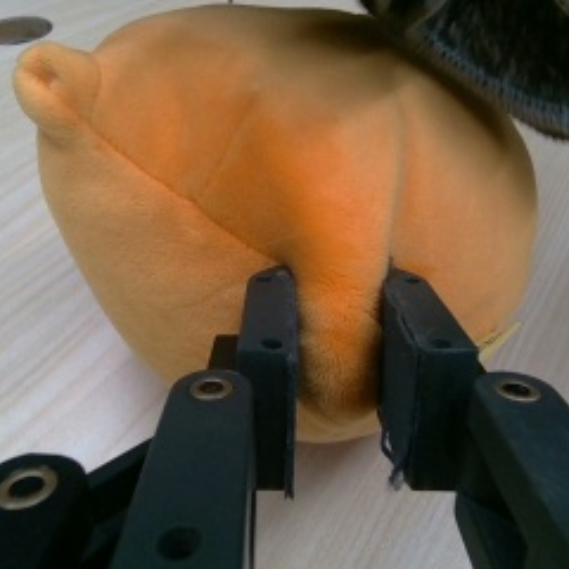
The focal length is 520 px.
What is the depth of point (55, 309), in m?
0.19
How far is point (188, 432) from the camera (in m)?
0.06
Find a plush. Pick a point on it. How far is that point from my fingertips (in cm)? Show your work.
Where the fingertips would meet: pixel (333, 318), depth ≈ 11.4 cm
Plush: pixel (259, 145), depth ≈ 11.1 cm
Forward = object depth - fingertip depth = 11.1 - 11.4 = -0.3 cm
Right of the fingertips ≈ -1.6 cm
Down from the fingertips ≈ -3.7 cm
Straight-line distance = √(forward² + right² + down²) = √((-0.3)² + (-1.6)² + (-3.7)²) = 4.0 cm
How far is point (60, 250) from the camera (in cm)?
21.5
